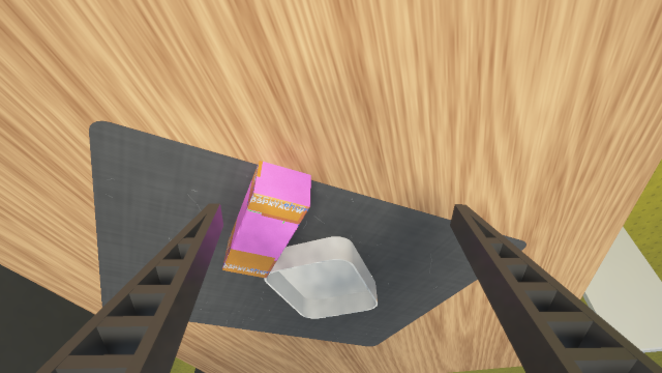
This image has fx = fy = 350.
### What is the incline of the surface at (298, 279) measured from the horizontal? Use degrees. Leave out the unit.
0

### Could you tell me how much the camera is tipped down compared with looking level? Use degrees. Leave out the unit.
42

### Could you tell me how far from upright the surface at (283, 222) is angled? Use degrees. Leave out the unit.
90

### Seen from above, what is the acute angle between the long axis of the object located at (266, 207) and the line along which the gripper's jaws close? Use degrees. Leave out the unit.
69

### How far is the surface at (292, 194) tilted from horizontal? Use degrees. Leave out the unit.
90

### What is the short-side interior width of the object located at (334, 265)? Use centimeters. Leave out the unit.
7.3

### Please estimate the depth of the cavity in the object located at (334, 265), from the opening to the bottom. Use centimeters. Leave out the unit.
1.9

